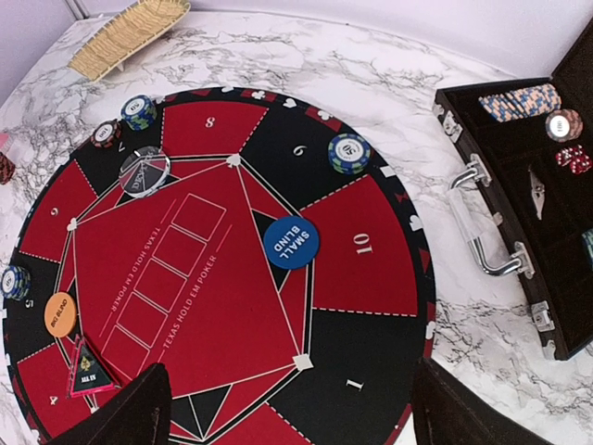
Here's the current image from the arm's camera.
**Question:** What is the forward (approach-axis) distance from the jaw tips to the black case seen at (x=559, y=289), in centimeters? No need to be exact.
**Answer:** 9 centimeters.

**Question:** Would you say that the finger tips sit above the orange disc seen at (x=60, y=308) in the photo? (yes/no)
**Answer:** No.

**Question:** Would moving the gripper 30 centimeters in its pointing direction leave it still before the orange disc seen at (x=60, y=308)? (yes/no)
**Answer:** No.

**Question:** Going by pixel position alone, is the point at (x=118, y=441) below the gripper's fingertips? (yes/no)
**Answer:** Yes.

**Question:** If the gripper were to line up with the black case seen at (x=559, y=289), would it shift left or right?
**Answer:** Right.

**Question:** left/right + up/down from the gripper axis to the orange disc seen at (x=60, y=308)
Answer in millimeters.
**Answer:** Left 240 millimeters, down 113 millimeters.

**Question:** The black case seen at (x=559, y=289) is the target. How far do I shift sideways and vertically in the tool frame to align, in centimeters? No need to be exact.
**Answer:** Right 23 centimeters, down 6 centimeters.

